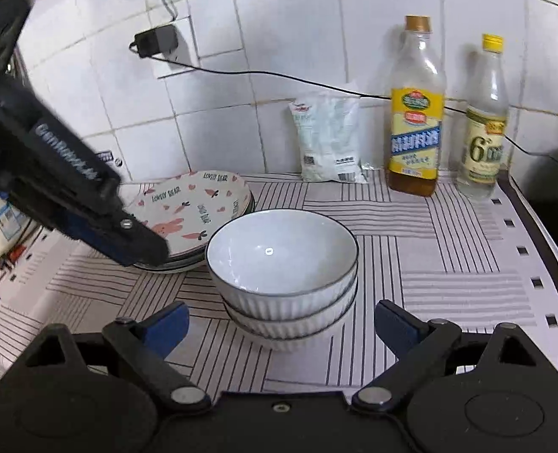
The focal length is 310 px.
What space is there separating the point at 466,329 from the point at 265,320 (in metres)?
0.204

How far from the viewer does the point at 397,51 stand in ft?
1.264

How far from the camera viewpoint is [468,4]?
1.007ft

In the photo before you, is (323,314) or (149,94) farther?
(149,94)

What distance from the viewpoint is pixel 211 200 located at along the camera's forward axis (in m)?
0.457

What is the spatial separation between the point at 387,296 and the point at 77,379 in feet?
1.001

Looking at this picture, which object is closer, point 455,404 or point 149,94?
point 455,404

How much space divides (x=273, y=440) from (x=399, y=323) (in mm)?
75

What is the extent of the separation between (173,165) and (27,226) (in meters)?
0.350

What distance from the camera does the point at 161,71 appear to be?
45.5 centimetres

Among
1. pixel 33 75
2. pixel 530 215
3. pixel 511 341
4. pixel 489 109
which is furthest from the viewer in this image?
pixel 33 75

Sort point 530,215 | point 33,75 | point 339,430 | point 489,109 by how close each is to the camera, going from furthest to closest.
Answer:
point 33,75 → point 530,215 → point 489,109 → point 339,430

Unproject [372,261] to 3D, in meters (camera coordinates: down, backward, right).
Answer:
(0.040, -0.353, 0.108)

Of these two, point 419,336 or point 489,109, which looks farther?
point 489,109

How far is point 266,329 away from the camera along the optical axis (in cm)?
22.2

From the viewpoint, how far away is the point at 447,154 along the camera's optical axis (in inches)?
18.48

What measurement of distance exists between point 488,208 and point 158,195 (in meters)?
0.506

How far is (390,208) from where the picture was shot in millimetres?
424

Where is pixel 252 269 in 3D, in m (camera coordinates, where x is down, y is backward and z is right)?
(0.037, -0.273, -0.023)

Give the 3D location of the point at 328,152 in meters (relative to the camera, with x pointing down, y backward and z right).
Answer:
(-0.108, -0.448, 0.071)

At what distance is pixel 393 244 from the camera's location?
14.53 inches

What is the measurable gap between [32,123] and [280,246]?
8.87 inches

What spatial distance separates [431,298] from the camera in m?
0.299
